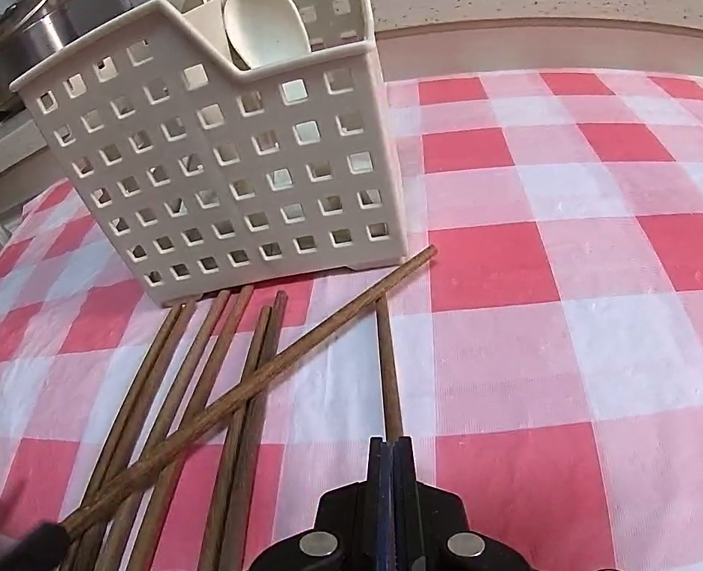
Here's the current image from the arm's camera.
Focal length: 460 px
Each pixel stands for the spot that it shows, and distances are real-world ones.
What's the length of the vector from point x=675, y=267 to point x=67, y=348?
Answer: ~340 mm.
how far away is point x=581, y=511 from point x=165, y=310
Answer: ~225 mm.
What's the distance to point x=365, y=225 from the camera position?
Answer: ~204 mm.
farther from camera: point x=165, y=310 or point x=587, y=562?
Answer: Point x=165, y=310.
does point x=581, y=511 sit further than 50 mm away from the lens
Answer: Yes.
